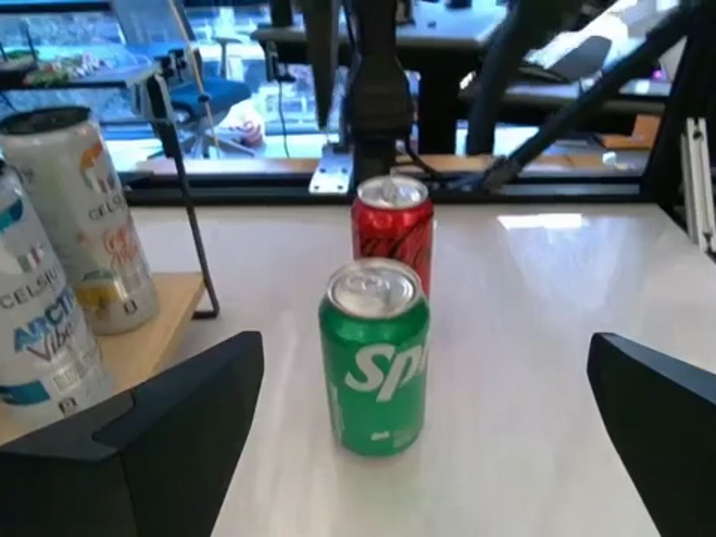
What's the depth to the red can at (394, 211) in metres? Roughly is fine.
0.36 m
you're the gripper. is the green can at (373, 306) less than 0.3 m from your fingertips? Write 1 for yes and 0 for no.
1
